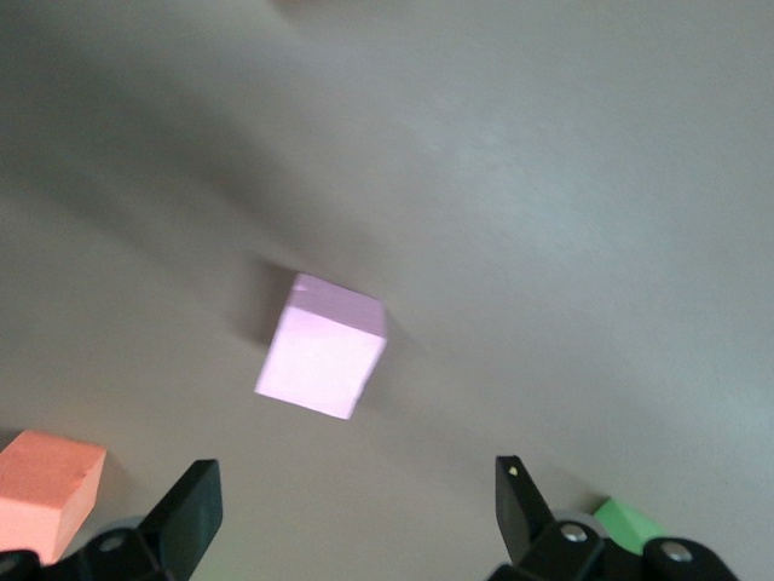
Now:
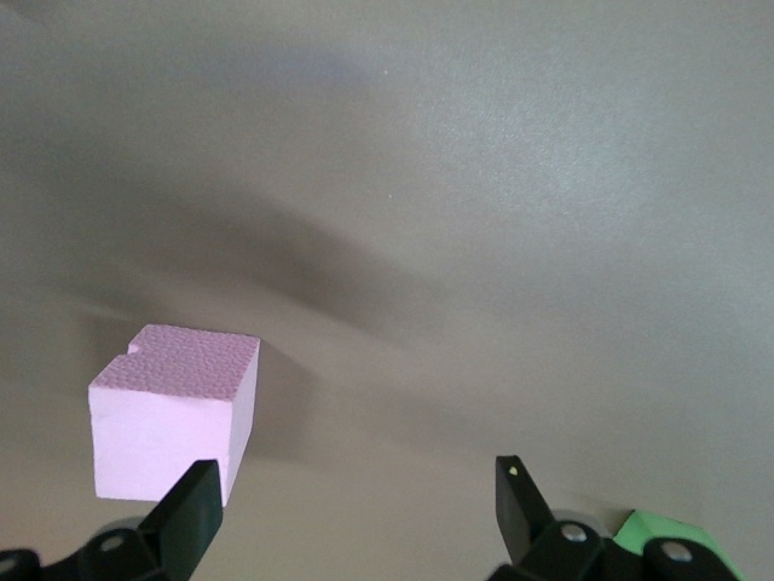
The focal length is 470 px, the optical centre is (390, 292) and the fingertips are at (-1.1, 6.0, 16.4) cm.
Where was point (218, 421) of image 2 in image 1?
[365, 351]
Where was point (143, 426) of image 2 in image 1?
[314, 343]
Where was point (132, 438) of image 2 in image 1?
[302, 351]
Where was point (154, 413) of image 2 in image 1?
[325, 335]
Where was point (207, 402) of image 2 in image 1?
[363, 334]
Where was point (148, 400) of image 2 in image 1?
[324, 324]
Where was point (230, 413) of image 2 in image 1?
[376, 345]
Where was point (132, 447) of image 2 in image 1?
[299, 358]
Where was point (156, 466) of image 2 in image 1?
[310, 377]
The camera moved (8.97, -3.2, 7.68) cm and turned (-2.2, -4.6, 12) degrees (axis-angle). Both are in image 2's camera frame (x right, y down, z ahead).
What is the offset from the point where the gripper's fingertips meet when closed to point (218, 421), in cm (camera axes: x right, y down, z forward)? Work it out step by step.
Match in image 1: (365, 351)
Lens distortion: small
Corrected for the turn = (365, 351) rotated by (2.2, 4.6, -12) degrees = (413, 333)
Disparity in x = 413 - 218 = 195 px
Pixels from centre = 413 - 390 = 23 px
Depth = (focal length * move right - pixels from centre * move ahead) / disparity = (470 * 8.97 - 23 * 7.68) / 195 = (4215.9 - 176.64) / 195 = 4039.26 / 195 = 20.7 cm
Right of the camera = (x - centre x) * depth / focal length = (218 - 390) * 20.7 / 470 = -7.6 cm
Down from the camera = (y - centre y) * depth / focal length = (421 - 292) * 20.7 / 470 = 5.7 cm
Offset = (right, down, depth) - fingertips = (-7.6, 5.7, 20.7) - (-1.1, 6.0, 16.4) = (-6.5, -0.3, 4.3) cm
If I closed now, would that point be between the fingertips? no
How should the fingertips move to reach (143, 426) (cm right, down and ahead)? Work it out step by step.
Match in image 1: (314, 343)
Lens distortion: small
Corrected for the turn = (314, 343) rotated by (2.2, 4.6, -12) degrees = (362, 335)
Disparity in x = 362 - 143 = 219 px
Pixels from centre = 362 - 390 = -28 px
Depth = (focal length * move right - pixels from centre * move ahead) / disparity = (470 * 8.97 - (-28) * 7.68) / 219 = (4215.9 - (-215.04)) / 219 = 4430.94 / 219 = 20.2 cm
Right of the camera = (x - centre x) * depth / focal length = (143 - 390) * 20.2 / 470 = -10.6 cm
Down from the camera = (y - centre y) * depth / focal length = (426 - 292) * 20.2 / 470 = 5.8 cm
Offset = (right, down, depth) - fingertips = (-10.6, 5.8, 20.2) - (-1.1, 6.0, 16.4) = (-9.5, -0.2, 3.8) cm
If I closed now, would that point be between the fingertips? no
